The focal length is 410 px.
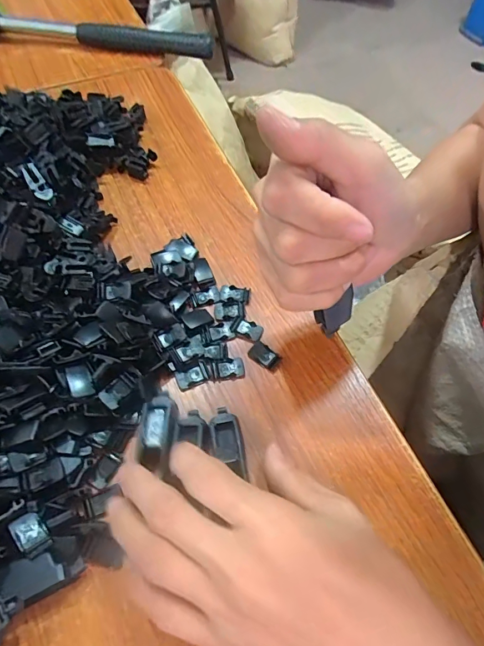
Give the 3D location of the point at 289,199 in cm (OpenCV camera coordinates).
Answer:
(2.0, -4.9, 16.7)

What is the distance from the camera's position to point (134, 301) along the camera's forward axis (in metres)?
0.264

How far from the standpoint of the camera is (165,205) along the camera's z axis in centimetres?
32.9

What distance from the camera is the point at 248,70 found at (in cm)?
153.8

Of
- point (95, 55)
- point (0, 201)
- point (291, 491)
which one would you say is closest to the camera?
point (291, 491)

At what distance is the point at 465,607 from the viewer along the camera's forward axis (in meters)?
0.182

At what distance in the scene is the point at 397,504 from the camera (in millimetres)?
210

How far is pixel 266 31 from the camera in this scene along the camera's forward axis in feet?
4.944

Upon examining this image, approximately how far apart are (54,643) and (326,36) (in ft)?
6.485

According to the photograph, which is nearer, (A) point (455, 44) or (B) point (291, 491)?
(B) point (291, 491)

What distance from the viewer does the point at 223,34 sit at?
160.2 cm

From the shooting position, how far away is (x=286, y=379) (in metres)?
0.249

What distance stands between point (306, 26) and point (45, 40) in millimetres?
1532

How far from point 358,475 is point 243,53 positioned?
1688mm

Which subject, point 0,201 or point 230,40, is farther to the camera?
point 230,40

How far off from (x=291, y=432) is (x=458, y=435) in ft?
0.719

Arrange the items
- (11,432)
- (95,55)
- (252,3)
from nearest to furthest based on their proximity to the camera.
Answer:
(11,432) < (95,55) < (252,3)

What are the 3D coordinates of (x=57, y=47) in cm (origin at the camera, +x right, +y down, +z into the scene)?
(-18.1, -27.0, 44.2)

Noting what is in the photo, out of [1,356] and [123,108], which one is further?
[123,108]

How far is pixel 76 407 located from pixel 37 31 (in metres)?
0.405

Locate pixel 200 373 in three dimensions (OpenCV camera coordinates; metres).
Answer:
(-0.025, 0.032, 0.251)

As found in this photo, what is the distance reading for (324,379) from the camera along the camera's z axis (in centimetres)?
24.8

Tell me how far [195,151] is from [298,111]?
64.6 cm
